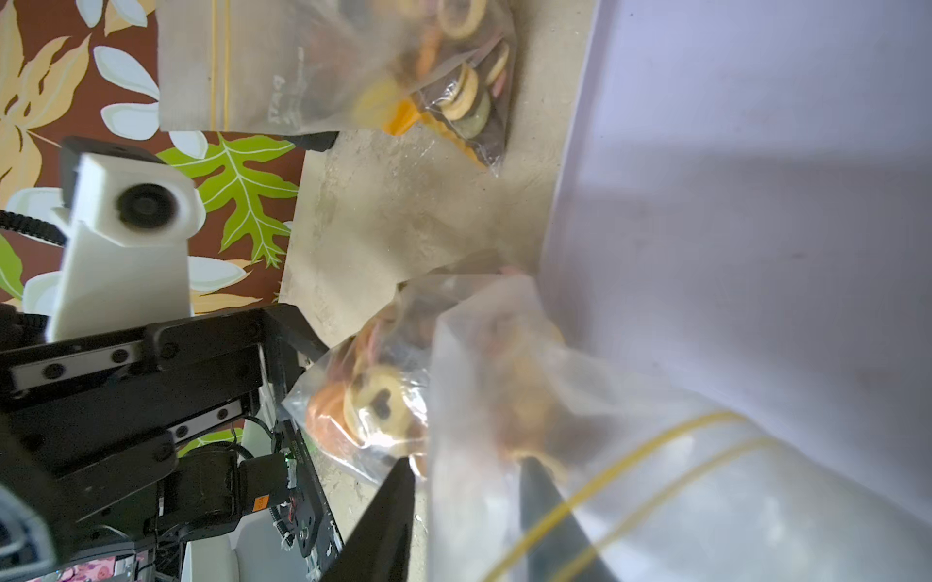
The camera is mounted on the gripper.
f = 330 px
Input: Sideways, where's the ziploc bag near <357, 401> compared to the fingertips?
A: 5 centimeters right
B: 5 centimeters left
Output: B
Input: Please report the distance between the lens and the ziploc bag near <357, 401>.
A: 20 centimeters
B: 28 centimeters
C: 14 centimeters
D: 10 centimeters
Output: C
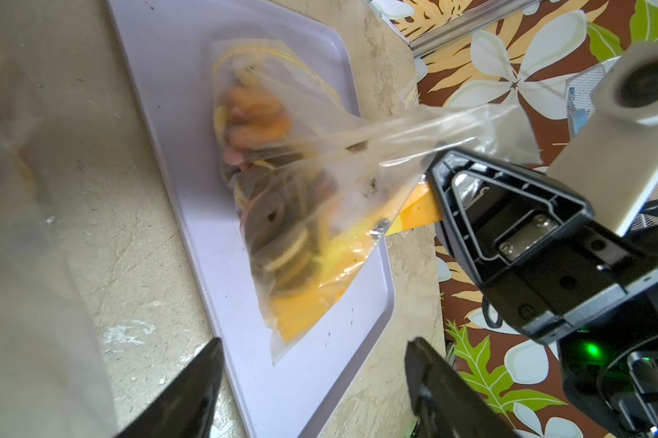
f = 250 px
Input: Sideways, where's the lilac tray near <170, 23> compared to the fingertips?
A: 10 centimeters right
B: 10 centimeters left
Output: B
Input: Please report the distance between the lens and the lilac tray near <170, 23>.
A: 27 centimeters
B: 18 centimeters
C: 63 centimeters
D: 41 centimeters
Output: B
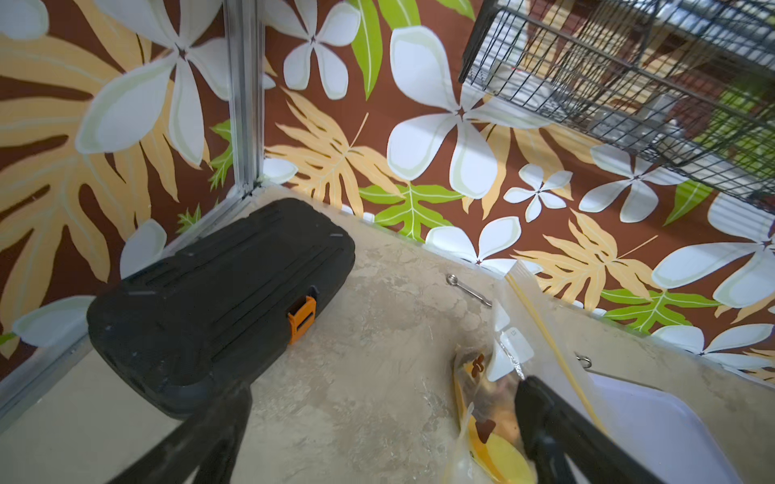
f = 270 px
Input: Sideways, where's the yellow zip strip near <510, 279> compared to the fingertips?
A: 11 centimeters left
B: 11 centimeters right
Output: B
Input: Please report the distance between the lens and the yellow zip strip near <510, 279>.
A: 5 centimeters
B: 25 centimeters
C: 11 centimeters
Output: B
